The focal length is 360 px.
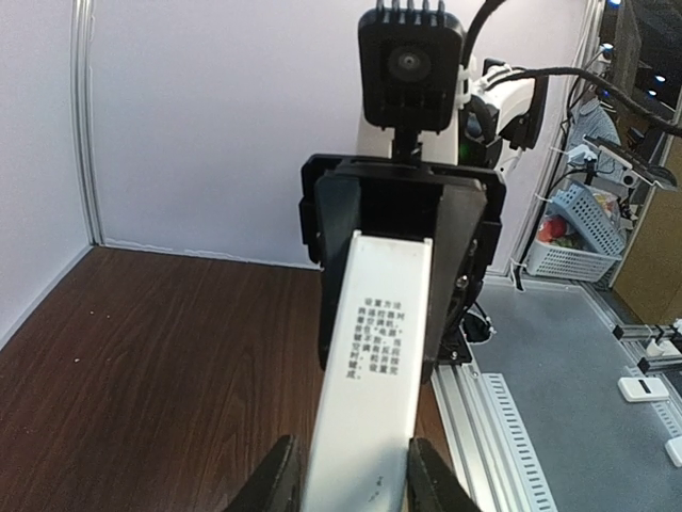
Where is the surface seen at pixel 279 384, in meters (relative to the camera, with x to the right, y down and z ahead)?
(-0.097, 0.161, 0.470)

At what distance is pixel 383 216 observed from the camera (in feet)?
0.538

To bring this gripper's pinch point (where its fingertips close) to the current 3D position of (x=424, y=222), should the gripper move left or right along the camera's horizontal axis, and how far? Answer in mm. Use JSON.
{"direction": "right", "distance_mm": 33}

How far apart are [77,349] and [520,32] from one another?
956 mm

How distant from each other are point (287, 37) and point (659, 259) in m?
2.850

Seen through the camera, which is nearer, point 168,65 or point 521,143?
point 521,143

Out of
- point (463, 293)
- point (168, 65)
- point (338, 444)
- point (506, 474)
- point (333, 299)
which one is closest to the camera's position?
point (338, 444)

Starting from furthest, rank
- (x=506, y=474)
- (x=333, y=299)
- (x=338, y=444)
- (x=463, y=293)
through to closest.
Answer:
(x=506, y=474) → (x=463, y=293) → (x=333, y=299) → (x=338, y=444)

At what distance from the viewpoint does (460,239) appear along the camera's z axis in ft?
0.433

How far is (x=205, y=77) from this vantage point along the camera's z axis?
1.891 ft

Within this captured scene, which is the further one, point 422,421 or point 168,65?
point 168,65

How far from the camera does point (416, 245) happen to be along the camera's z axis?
123mm

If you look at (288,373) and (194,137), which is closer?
(288,373)

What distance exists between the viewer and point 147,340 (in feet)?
1.599

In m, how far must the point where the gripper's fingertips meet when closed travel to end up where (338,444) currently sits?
0.006

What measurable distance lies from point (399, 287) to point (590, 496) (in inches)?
19.20

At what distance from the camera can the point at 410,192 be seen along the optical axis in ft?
0.503

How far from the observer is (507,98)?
0.320 metres

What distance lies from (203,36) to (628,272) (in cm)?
310.1

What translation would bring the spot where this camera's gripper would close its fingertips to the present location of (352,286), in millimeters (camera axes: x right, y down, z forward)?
(0, -47, 25)

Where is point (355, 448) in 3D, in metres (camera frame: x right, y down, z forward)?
(0.001, 0.050, 0.091)

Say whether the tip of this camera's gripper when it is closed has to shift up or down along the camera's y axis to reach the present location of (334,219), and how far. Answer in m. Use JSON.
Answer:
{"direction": "up", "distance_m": 0.072}

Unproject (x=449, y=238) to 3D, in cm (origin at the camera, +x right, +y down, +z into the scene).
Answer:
(3.7, -1.1, 13.2)

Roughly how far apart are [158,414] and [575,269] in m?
0.974

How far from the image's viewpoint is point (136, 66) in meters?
0.549

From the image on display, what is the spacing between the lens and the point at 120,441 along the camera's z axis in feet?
1.110

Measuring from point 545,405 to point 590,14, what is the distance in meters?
0.760
